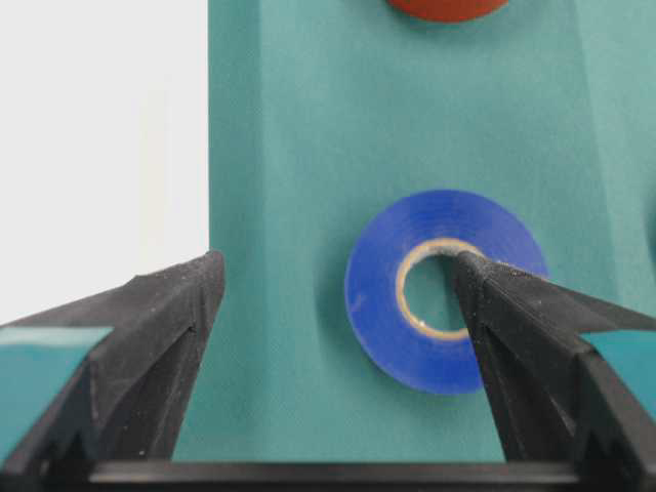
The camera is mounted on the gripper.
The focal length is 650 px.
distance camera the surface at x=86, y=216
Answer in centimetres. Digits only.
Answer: 27.3
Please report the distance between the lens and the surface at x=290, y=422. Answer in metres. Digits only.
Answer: 0.249
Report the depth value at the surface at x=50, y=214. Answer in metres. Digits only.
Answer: 0.274
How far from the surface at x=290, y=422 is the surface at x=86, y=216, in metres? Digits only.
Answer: 0.120
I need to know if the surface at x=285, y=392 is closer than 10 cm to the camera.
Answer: nope
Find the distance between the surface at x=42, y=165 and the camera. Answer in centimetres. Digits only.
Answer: 27.9
